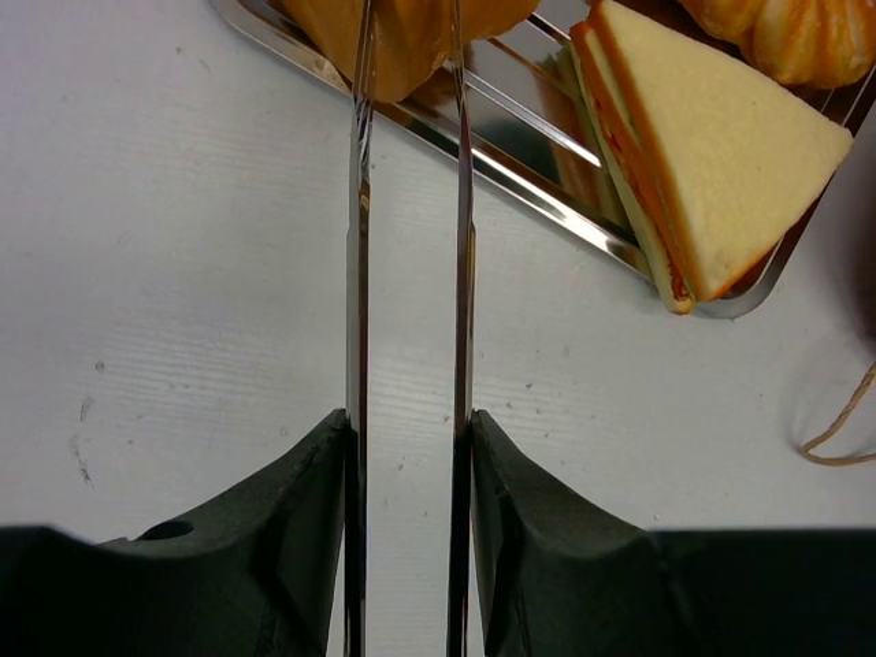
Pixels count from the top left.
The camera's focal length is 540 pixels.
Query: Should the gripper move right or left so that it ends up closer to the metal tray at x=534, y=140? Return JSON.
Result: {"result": "right"}
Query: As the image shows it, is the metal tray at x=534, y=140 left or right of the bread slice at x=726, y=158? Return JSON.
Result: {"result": "left"}
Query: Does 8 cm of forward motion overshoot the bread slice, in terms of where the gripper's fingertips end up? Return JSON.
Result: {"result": false}
